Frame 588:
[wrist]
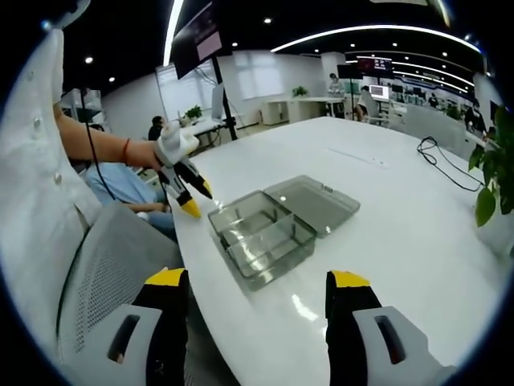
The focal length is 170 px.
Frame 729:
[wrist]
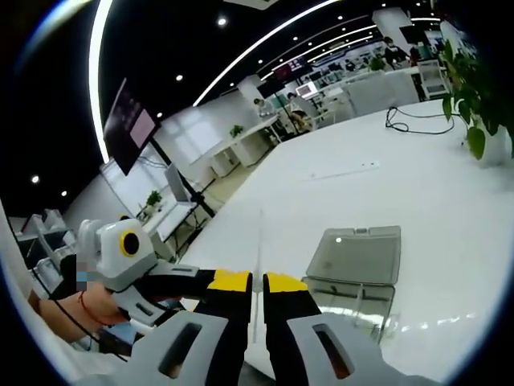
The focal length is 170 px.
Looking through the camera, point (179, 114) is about 4.7 meters away.
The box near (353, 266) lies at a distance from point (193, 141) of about 5.6 meters.
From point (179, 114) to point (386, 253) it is 6.0 meters.
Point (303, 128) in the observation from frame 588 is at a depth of 0.9 meters.
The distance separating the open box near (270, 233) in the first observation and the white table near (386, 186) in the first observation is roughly 0.3 meters.
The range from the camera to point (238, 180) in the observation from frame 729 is 3.9 meters.
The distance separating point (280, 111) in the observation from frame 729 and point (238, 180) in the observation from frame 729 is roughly 2.0 meters.
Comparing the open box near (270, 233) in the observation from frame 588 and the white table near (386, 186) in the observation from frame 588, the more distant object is the white table.
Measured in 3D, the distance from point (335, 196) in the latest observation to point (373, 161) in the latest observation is 0.2 meters.
